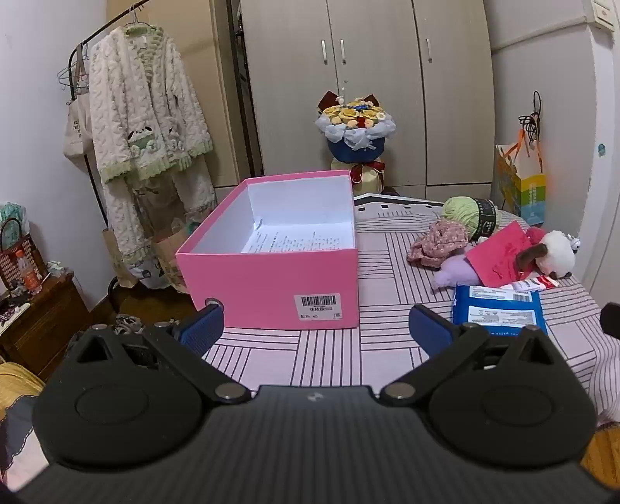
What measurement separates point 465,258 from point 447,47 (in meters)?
1.041

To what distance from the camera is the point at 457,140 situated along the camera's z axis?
1.094 metres

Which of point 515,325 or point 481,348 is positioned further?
point 515,325

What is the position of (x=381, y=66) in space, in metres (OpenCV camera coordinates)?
(0.276, -0.692, 0.986)

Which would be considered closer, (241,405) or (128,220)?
(241,405)

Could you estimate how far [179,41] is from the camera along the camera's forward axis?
1039 millimetres

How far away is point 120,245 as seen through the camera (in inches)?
37.20

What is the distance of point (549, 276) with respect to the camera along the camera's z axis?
13.73 inches

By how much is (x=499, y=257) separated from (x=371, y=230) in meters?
0.247

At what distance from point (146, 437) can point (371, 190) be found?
40.62 inches

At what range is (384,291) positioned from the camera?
0.391 m

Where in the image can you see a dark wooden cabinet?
[39,317]

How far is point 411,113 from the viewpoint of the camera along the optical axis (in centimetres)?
106.6

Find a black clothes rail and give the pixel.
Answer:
(114, 20)

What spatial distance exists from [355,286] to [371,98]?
88.6 cm

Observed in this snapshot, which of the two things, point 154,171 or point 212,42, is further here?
point 212,42

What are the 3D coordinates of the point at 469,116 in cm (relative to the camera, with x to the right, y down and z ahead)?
(67.7, -53.1, 103.9)

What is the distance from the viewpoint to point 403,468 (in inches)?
1.43

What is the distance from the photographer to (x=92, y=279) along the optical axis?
1.247 metres
